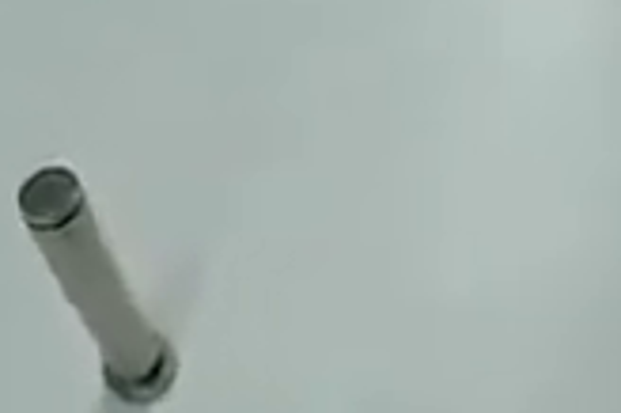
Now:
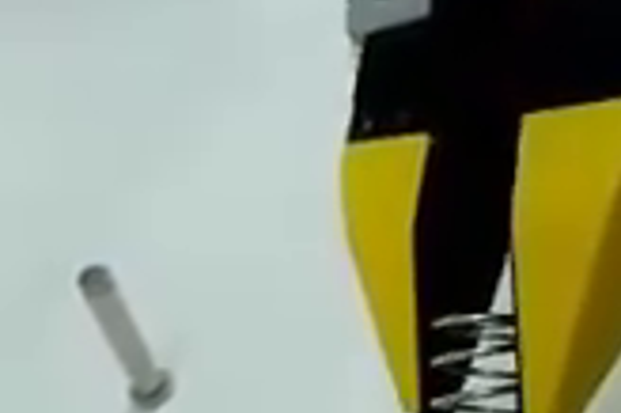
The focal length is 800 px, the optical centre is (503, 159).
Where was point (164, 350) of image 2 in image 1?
[158, 300]
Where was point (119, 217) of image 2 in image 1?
[69, 84]
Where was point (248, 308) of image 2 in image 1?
[284, 222]
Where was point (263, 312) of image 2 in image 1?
[310, 227]
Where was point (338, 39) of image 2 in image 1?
out of view
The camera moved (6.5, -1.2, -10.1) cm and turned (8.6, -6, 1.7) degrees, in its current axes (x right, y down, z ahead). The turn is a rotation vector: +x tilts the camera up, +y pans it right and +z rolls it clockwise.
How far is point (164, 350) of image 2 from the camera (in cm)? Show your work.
Match in image 1: (158, 300)
Lens distortion: too large to triangulate
Depth by eye ≈ 27.5 cm
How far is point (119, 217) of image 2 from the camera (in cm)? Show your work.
Match in image 1: (69, 84)
Lens distortion: too large to triangulate
Depth by eye ≈ 33.6 cm
